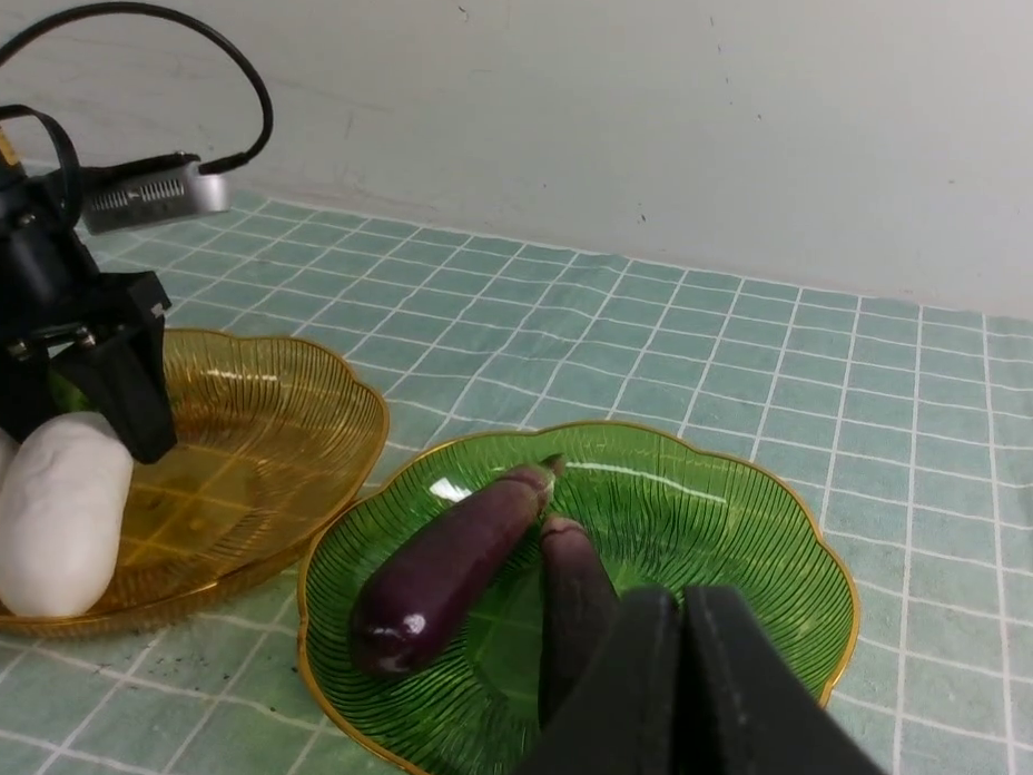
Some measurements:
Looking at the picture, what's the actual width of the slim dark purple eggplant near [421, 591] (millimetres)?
41
